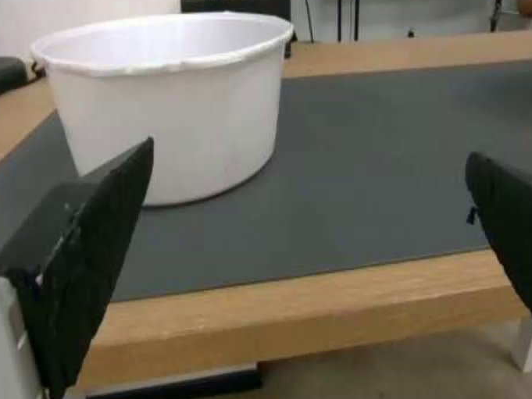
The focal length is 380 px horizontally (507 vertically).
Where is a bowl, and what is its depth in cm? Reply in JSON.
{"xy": [166, 94], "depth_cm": 26.7}
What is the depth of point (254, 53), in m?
0.289
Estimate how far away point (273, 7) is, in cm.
68.9
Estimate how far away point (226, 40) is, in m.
0.433
